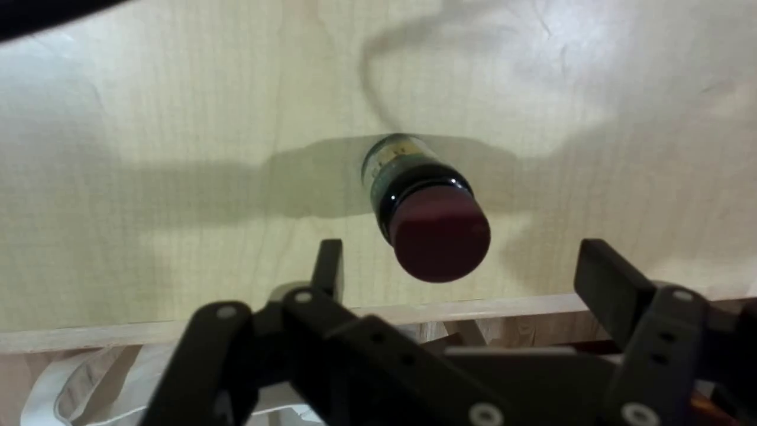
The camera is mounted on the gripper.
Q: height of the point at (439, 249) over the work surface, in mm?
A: 95 millimeters
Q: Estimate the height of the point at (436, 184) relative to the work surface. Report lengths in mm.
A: 81 millimeters
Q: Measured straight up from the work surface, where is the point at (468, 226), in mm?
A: 95 millimeters
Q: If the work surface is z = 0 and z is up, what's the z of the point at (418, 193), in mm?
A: 85 millimeters
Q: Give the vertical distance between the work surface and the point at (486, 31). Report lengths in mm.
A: 0 millimeters
